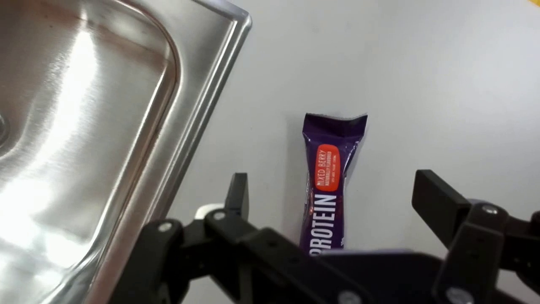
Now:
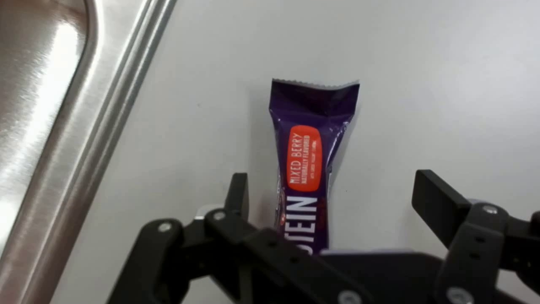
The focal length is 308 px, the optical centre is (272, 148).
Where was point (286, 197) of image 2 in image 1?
[314, 195]
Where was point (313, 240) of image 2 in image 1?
[333, 226]
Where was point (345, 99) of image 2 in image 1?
[357, 125]
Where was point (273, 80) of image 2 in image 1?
[306, 114]
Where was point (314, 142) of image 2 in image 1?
[335, 156]
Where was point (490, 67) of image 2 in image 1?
[466, 99]
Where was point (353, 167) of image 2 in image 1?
[362, 173]
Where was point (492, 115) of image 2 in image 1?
[469, 135]
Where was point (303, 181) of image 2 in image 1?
[327, 184]
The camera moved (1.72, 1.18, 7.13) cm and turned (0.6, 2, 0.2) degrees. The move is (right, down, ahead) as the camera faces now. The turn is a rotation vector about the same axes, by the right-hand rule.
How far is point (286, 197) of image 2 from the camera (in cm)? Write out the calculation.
In image 1: (314, 195)
Lens distortion: small
With the camera's turn undone = (314, 195) rotated by (-0.6, -2, -0.2) degrees = (303, 198)
Shift in x = 303 - 286 = 17 px
Pixels from centre = 303 - 272 = 31 px
Depth = (focal length * move right - pixels from centre * move ahead) / shift = (308 * 1.72 - 31 * 7.13) / 17 = (529.76 - 221.03) / 17 = 308.73 / 17 = 18.2 cm
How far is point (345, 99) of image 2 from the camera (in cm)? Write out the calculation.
In image 1: (357, 125)
Lens distortion: small
With the camera's turn undone = (357, 125) rotated by (-0.6, -2, -0.2) degrees = (345, 128)
Shift in y = 128 - 99 = 29 px
Pixels from centre = 128 - 148 = -20 px
Depth = (focal length * move down - pixels from centre * move ahead) / shift = (308 * 1.18 - (-20) * 7.13) / 29 = (363.44 - (-142.6)) / 29 = 506.04 / 29 = 17.4 cm
